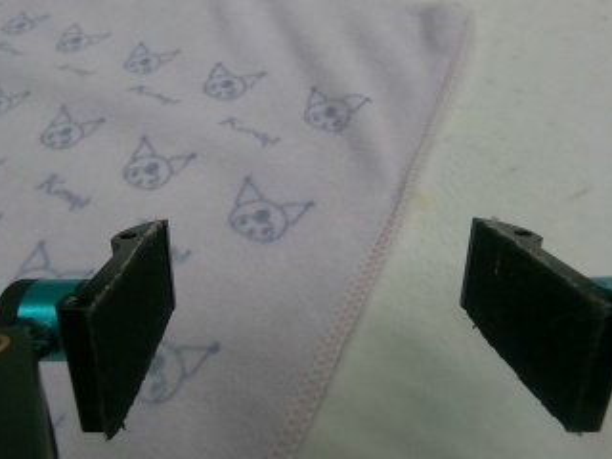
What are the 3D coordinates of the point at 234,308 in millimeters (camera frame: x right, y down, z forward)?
(-23, 25, 131)

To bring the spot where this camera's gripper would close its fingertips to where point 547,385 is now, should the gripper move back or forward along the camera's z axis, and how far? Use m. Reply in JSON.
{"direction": "back", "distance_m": 0.037}

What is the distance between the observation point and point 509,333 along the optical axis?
3.37 inches

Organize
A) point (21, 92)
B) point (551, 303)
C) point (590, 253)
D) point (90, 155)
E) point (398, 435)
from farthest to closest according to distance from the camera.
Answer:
point (21, 92) > point (90, 155) > point (590, 253) > point (398, 435) > point (551, 303)

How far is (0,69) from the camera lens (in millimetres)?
221

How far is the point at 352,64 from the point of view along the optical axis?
0.20 meters

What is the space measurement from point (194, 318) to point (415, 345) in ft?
0.22

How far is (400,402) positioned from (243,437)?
0.04 m

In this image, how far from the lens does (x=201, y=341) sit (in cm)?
12.6

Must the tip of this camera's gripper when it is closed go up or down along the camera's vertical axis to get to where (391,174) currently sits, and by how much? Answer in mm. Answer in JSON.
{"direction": "up", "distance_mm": 27}

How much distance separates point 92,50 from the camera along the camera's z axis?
0.23 metres

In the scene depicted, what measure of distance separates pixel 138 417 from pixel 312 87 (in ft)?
0.50

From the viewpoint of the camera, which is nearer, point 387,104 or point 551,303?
point 551,303

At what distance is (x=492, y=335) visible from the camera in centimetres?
9.1

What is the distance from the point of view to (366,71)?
0.20m

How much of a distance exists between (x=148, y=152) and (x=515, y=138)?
0.490 ft

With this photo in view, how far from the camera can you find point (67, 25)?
0.24 meters

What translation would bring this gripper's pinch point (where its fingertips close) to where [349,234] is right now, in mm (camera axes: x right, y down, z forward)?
(14, -5, 33)

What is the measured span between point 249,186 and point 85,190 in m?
0.07

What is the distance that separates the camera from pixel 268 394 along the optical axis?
0.380 ft

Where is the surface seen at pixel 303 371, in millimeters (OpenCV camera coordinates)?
(-1, 41, 119)

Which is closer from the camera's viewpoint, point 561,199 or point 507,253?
point 507,253

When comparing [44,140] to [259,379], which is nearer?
[259,379]

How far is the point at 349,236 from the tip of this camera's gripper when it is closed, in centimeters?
3.5

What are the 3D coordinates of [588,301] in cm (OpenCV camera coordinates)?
(4.4, 1.1, 6.8)

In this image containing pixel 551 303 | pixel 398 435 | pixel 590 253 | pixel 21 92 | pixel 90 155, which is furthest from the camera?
pixel 21 92

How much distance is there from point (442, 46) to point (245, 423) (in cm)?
18.7
